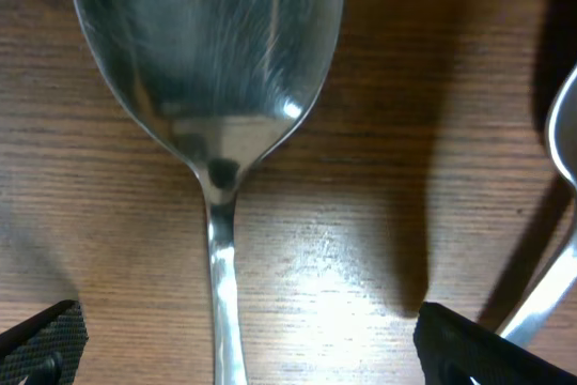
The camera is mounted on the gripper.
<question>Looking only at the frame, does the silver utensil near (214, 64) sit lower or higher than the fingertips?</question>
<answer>higher</answer>
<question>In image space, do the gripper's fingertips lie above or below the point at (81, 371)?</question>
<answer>above</answer>
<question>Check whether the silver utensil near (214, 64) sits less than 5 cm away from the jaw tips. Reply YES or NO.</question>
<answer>NO</answer>
